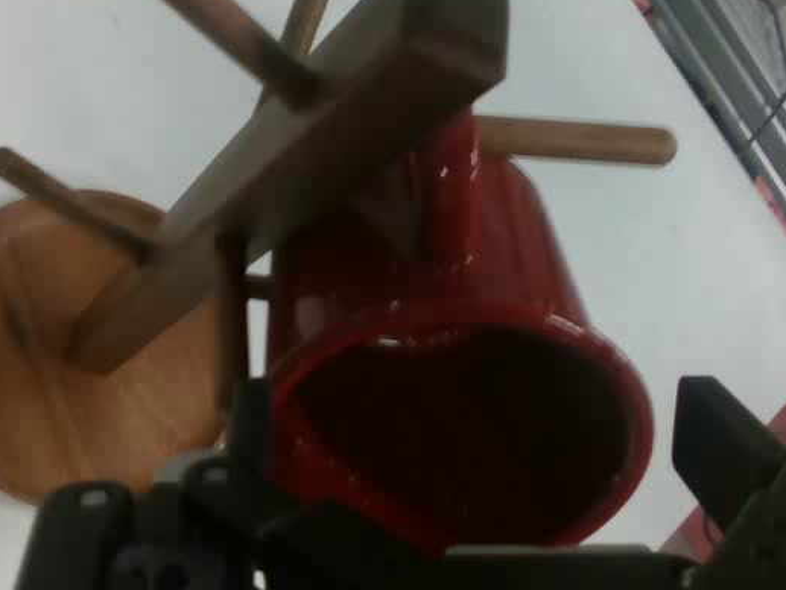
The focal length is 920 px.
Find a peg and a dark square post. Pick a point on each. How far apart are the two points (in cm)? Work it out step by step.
Peg: at (579, 143), depth ≈ 20.8 cm
Dark square post: at (304, 149), depth ≈ 20.9 cm
Difference in the image plane ≈ 6.2 cm
Depth difference = 20.9 - 20.8 = 0.1 cm
Distance = √(difference in the image plane² + depth difference²) = √(6.2² + 0.1²) = 6.2 cm
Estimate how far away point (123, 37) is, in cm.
50.5
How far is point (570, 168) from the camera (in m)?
0.63
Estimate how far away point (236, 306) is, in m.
0.24
